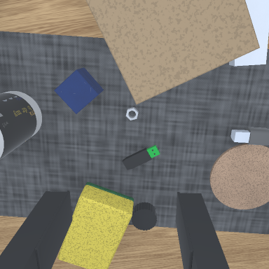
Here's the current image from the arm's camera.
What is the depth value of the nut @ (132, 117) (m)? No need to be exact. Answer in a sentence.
The nut @ (132, 117) has a depth from the camera of 0.29 meters.
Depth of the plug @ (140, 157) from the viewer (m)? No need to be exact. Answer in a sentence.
Relative to the camera, the plug @ (140, 157) sits at a depth of 0.30 meters.
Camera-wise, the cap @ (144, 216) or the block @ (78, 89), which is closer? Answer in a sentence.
For the cap @ (144, 216) versus the block @ (78, 89), closer to the camera is the block.
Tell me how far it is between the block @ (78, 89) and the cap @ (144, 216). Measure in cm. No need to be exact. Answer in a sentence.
In the real scene, the block @ (78, 89) and the cap @ (144, 216) are separated by 18 centimeters, point to point.
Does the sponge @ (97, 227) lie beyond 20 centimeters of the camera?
Yep.
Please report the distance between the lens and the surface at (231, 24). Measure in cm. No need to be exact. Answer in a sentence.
The depth of the surface at (231, 24) is 17 centimeters.
